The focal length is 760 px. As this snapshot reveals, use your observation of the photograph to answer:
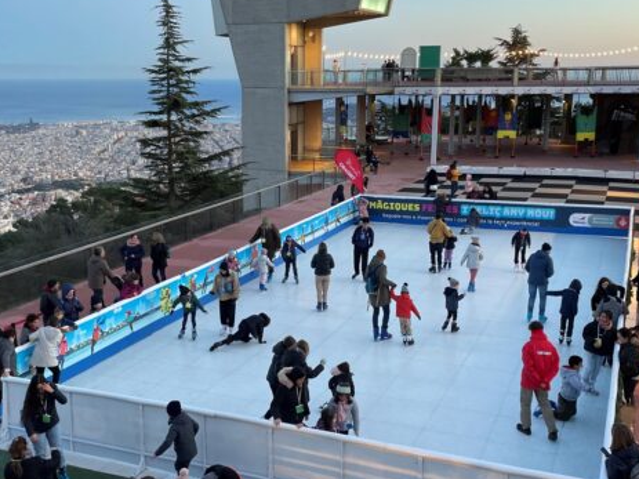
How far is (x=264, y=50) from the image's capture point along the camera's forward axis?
4108 centimetres

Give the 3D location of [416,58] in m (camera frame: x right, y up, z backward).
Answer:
(5.27, 9.90, -41.93)

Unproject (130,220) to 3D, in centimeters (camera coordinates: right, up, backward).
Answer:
(-1056, 108, -4217)

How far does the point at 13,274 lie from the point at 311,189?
58.3ft

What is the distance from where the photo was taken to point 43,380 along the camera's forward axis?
352 inches

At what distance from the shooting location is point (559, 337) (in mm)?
14375

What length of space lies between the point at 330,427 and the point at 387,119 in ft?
178

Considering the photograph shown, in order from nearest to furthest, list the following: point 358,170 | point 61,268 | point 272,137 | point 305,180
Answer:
point 61,268
point 358,170
point 305,180
point 272,137

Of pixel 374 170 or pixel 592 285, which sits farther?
pixel 374 170

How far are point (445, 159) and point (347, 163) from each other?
14722 millimetres

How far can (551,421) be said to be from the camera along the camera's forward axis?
408 inches

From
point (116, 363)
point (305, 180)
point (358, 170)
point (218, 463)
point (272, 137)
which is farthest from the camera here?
point (272, 137)

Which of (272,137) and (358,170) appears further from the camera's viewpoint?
(272,137)

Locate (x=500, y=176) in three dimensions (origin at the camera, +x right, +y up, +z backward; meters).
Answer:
(8.14, 2.87, -34.76)

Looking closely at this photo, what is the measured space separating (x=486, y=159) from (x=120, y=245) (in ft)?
81.6

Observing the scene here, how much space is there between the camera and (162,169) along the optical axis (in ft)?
152

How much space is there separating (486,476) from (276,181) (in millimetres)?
35445

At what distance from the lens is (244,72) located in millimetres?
41632

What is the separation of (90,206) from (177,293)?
105ft

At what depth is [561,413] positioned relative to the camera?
11.0 meters

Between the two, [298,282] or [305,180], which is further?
[305,180]

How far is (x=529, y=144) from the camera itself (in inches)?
1818

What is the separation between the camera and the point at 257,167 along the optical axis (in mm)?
43106
